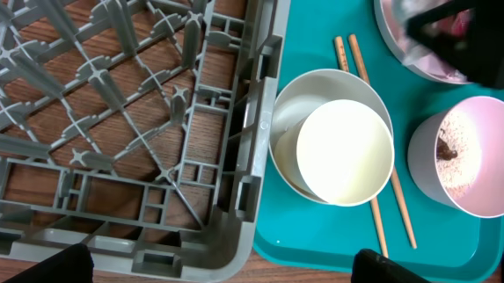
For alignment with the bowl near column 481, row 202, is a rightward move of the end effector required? yep
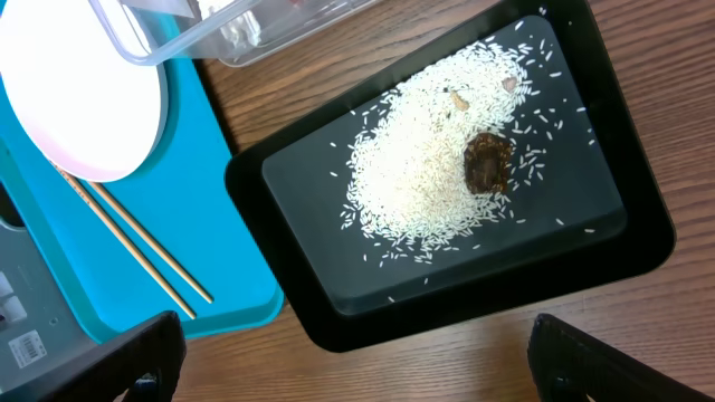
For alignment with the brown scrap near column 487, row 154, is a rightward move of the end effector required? yep
